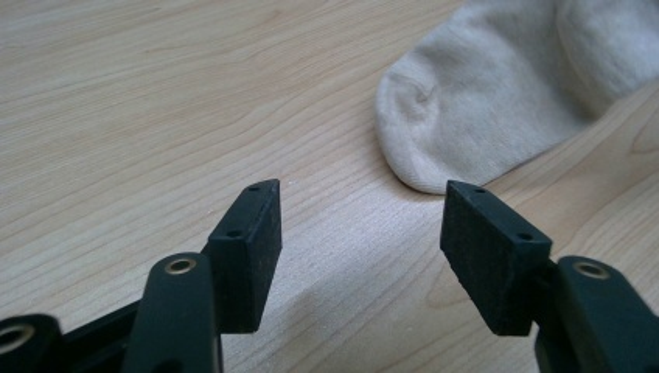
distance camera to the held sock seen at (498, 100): 155 millimetres
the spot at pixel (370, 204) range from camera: 148 millimetres
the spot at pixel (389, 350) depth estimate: 114 millimetres
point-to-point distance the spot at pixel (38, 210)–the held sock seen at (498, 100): 214 millimetres
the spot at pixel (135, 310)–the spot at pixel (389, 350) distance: 82 millimetres
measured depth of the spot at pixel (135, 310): 66 millimetres
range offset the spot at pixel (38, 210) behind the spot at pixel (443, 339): 34 millimetres
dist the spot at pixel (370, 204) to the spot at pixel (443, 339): 59 millimetres
